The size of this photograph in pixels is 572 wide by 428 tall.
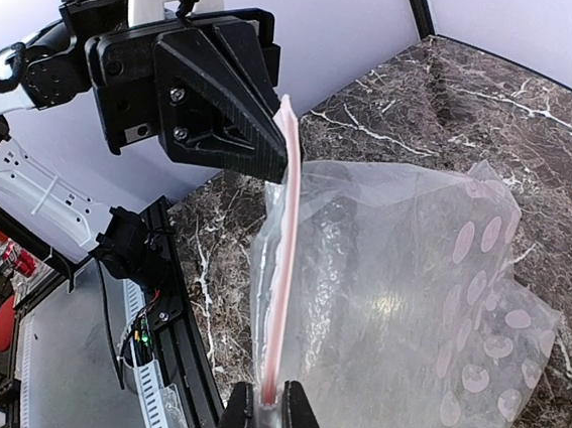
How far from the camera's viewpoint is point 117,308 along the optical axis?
1.799ft

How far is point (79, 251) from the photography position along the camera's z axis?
68.5 cm

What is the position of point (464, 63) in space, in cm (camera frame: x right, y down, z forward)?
(34.5, -28.7, 56.2)

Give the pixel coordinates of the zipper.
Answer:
(281, 281)

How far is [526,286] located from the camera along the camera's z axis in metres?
0.307

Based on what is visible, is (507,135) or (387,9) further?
(387,9)

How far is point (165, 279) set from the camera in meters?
0.531

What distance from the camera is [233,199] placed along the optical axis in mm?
596

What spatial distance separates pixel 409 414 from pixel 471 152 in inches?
13.92

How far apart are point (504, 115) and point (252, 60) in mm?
487

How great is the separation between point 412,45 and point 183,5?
682 millimetres

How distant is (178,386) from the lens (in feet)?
1.342

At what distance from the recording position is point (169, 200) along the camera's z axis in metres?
0.712

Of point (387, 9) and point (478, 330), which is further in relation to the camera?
point (387, 9)

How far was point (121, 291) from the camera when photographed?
0.573 metres

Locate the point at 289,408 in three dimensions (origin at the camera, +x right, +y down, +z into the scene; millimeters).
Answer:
(1, 47, 75)

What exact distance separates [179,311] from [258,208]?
20.5cm

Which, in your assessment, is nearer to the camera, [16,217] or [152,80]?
[152,80]
